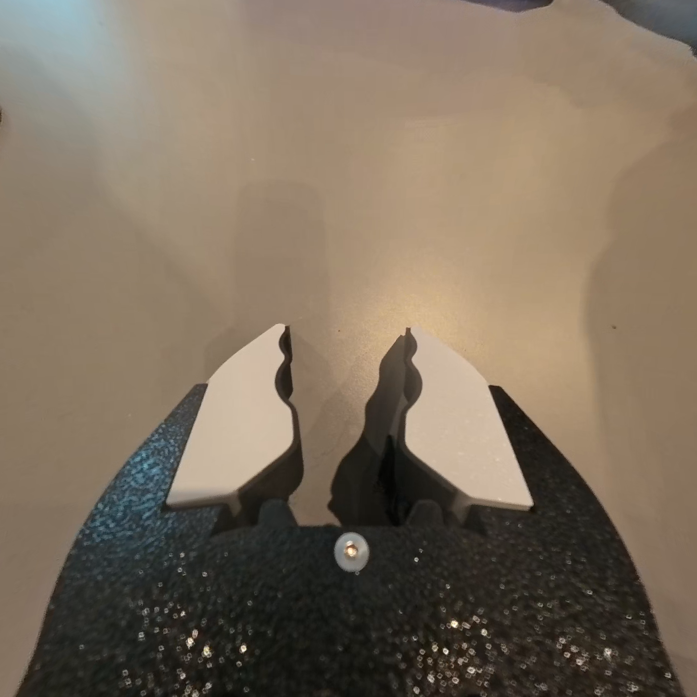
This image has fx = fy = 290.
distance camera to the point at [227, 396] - 87 millimetres
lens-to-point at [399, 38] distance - 212 millimetres
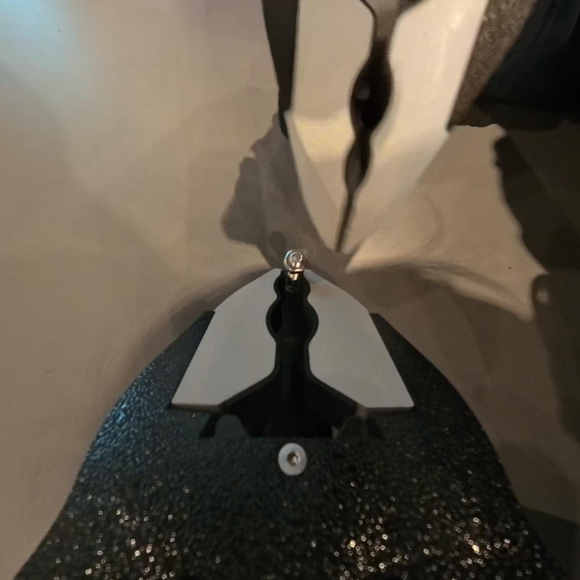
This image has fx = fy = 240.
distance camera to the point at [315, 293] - 107 millimetres
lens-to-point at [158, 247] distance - 149 millimetres
